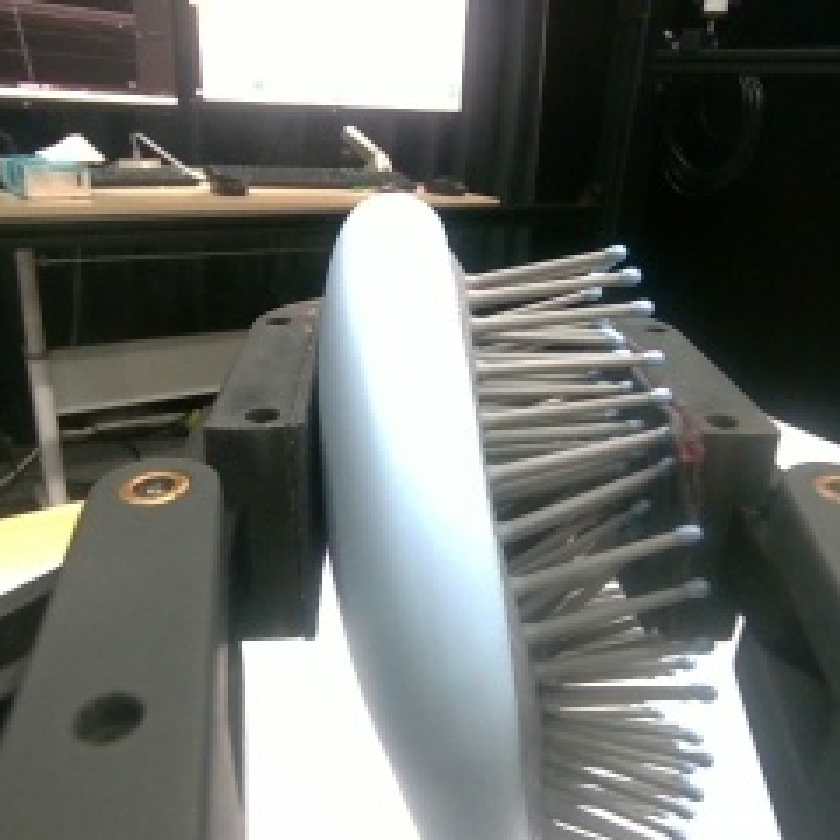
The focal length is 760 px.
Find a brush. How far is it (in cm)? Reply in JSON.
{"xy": [442, 449], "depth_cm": 8.1}
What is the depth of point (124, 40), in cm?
146.8
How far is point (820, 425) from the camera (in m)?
1.373
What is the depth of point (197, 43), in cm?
153.2
